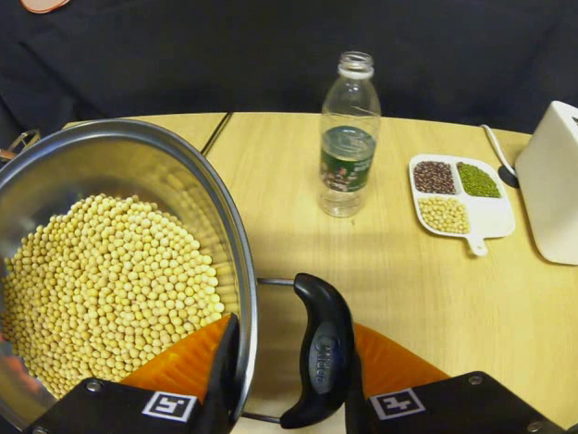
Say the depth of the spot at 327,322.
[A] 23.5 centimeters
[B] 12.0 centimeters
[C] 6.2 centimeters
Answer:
[B] 12.0 centimeters
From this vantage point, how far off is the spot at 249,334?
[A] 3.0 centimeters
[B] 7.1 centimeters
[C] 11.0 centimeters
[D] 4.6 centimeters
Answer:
[C] 11.0 centimeters
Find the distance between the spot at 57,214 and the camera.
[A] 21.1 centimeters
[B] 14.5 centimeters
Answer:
[A] 21.1 centimeters
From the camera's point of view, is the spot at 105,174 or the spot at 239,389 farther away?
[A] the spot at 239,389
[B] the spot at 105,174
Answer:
[B] the spot at 105,174
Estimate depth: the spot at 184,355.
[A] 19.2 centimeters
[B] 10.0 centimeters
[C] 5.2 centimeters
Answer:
[B] 10.0 centimeters
